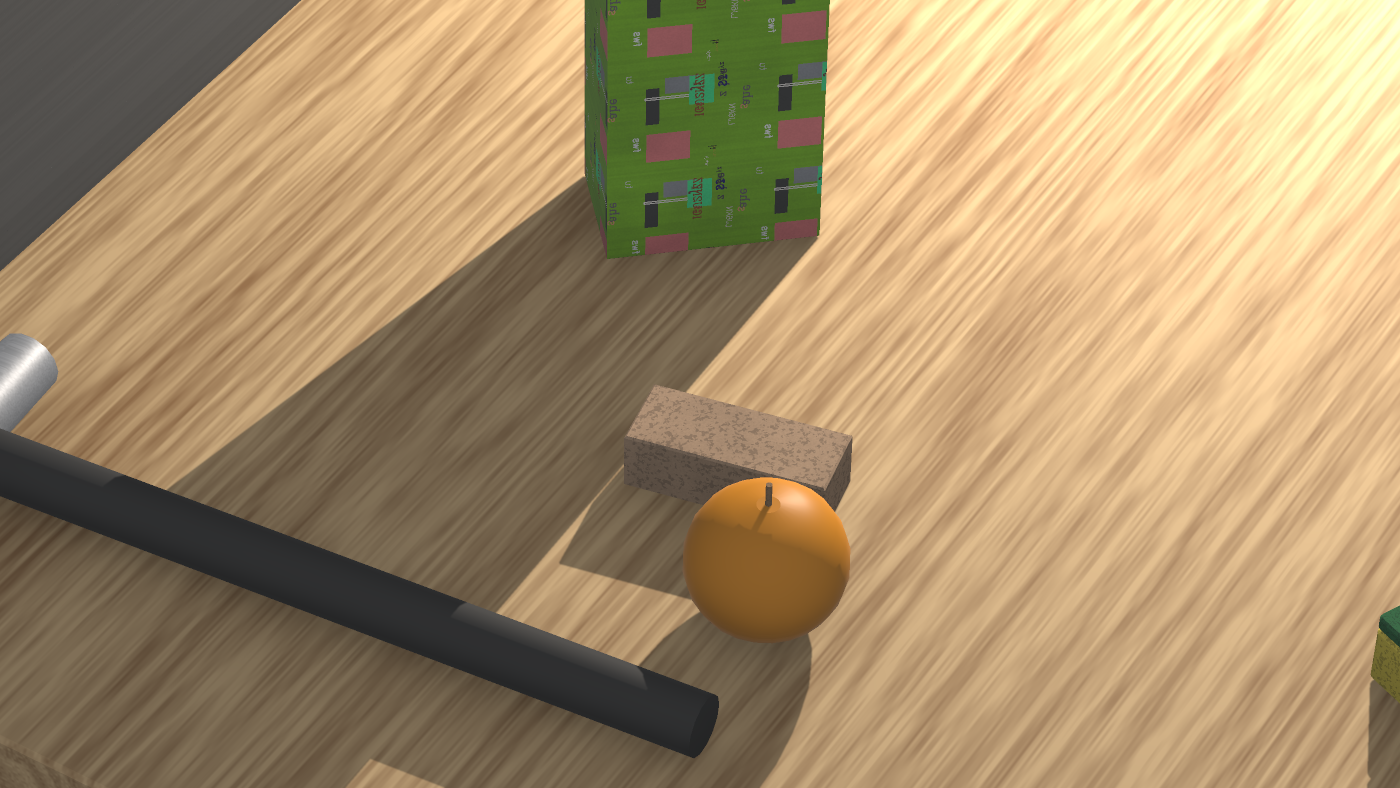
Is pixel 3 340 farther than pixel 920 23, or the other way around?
pixel 920 23

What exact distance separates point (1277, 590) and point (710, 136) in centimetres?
29.9

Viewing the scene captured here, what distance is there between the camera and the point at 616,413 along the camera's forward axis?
5.932 ft

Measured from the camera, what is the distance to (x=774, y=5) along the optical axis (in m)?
1.802

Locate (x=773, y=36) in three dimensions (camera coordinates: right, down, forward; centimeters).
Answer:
(2.9, -14.2, 181.3)

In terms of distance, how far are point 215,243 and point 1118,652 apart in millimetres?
425

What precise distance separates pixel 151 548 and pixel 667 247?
27.1cm

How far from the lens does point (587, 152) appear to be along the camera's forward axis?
1.899 meters

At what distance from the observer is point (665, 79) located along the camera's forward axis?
5.962 ft

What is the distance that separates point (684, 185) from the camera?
1.857 metres

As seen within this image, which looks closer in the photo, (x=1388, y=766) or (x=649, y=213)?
(x=1388, y=766)

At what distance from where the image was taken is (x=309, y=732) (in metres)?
1.678

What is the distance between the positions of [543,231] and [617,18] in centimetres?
13.0

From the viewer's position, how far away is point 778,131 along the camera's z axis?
1846 mm

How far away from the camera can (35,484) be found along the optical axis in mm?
1744

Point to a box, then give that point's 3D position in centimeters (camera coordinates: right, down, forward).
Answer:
[728,449], at (1.1, 2.1, 175.6)

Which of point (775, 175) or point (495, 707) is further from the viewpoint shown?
point (775, 175)

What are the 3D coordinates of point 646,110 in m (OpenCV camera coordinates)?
(-0.021, -0.114, 1.826)
